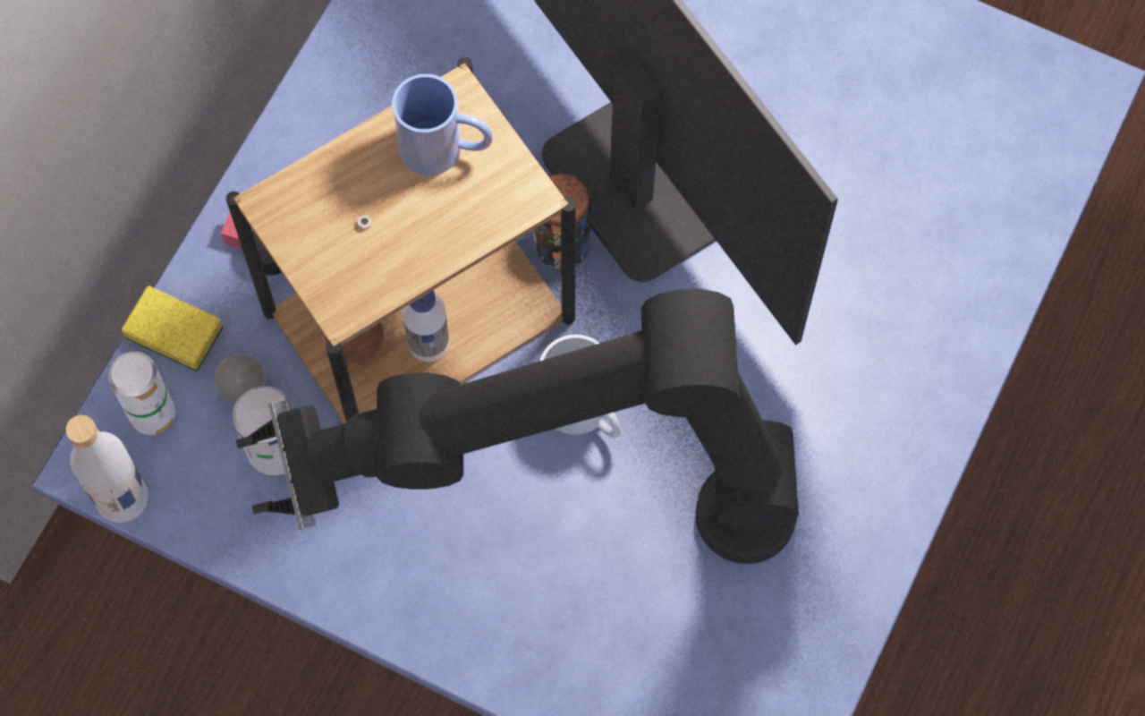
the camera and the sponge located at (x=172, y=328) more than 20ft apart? Nope
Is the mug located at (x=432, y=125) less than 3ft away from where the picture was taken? Nope
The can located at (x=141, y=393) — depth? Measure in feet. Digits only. 8.0
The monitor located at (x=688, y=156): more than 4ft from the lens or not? Yep
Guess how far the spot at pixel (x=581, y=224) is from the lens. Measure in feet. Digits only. 8.4
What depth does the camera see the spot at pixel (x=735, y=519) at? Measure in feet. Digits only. 7.8
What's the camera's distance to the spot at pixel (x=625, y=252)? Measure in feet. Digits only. 8.7
